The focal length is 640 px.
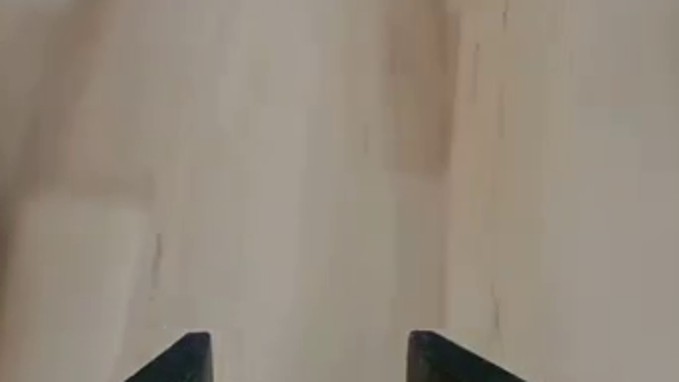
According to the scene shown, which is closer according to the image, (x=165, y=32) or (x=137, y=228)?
(x=137, y=228)

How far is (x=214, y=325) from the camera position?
180 mm

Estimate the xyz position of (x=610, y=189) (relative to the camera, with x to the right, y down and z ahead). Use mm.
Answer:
(84, 0, 214)

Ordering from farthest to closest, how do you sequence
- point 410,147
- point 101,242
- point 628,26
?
1. point 628,26
2. point 410,147
3. point 101,242

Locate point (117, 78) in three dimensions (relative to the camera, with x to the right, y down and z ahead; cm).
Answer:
(-7.7, -3.9, 21.8)

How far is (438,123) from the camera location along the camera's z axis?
220mm

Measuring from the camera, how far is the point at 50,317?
175mm

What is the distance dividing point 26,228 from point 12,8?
0.300 feet

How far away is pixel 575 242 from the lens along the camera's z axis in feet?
0.67

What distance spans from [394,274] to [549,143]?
0.07 meters

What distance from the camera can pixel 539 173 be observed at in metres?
0.21

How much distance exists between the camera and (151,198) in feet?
0.65

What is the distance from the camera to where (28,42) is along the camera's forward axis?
22.2 centimetres

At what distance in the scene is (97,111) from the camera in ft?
0.69

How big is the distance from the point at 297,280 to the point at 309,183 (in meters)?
0.03

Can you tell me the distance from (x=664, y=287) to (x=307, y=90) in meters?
0.12

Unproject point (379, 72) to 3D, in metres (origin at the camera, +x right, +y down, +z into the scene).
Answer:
(0.013, -0.040, 0.228)

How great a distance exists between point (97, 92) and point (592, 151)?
16.5 centimetres

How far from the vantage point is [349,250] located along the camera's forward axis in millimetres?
196

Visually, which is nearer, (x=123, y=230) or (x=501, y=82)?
(x=123, y=230)

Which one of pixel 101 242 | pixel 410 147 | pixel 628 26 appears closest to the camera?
pixel 101 242

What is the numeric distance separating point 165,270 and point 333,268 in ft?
0.17
